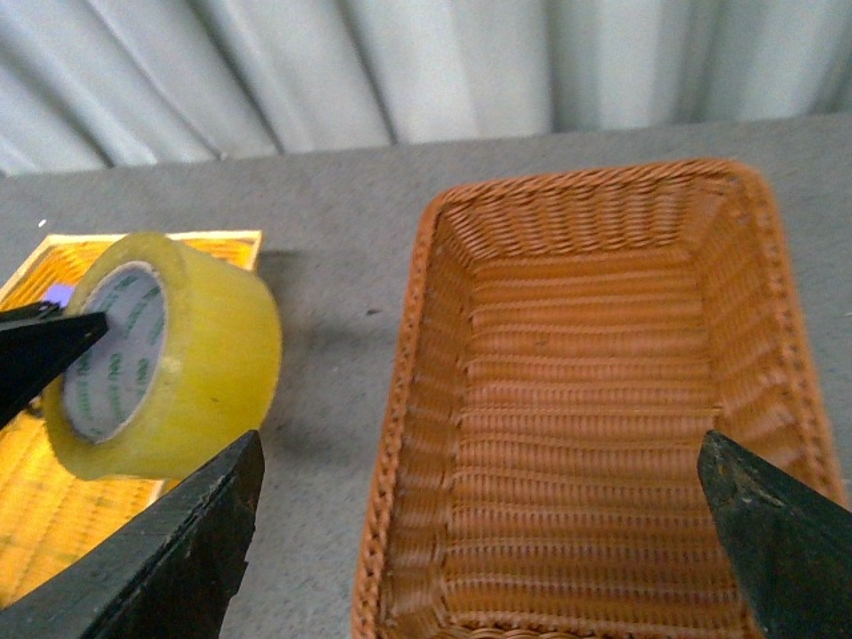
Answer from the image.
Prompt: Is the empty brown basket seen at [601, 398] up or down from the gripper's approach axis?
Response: Down

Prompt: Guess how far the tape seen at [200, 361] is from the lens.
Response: 21.7 cm

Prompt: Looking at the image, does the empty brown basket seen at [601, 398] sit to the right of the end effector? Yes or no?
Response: Yes

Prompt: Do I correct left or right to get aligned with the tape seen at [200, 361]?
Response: Left

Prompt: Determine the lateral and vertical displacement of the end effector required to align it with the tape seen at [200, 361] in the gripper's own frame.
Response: 10.1 cm to the left / 5.2 cm down

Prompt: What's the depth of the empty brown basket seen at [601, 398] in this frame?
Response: 36.2 cm

